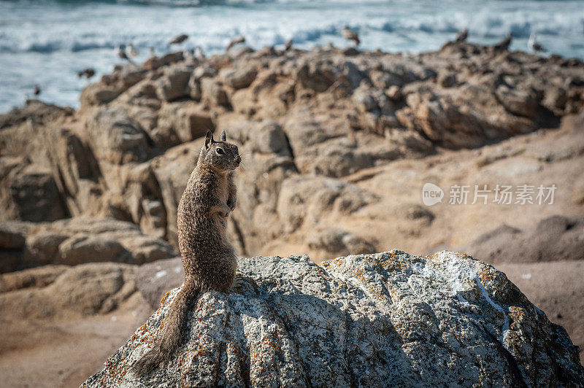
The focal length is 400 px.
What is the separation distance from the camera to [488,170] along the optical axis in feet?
37.0

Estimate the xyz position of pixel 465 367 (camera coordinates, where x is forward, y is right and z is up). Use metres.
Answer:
(2.88, 1.25, -1.25)

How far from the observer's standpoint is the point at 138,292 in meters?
7.75

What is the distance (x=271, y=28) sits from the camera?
121ft

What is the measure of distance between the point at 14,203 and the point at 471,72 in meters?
18.5

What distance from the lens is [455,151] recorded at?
12.8 m

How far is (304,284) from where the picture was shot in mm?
3439

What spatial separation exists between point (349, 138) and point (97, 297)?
867cm

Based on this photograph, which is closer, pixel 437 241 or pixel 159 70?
pixel 437 241

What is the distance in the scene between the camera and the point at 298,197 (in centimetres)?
1148

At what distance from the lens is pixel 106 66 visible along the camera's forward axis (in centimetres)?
3038

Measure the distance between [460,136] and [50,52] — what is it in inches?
1288

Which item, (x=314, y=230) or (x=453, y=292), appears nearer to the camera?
(x=453, y=292)

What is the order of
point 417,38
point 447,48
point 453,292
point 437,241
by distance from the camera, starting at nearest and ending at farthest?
1. point 453,292
2. point 437,241
3. point 447,48
4. point 417,38

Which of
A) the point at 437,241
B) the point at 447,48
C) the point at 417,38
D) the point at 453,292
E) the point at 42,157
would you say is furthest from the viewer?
the point at 417,38

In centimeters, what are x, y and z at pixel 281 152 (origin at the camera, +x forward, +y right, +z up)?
(1298, -35, 137)

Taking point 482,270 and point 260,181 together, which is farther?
point 260,181

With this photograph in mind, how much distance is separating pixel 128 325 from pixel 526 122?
1284cm

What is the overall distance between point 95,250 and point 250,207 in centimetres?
529

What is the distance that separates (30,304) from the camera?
743 cm

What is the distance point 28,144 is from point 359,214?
14.8 meters

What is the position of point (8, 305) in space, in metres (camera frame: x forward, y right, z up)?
(7.41, -5.28, -2.09)

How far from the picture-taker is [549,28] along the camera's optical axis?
1385 inches
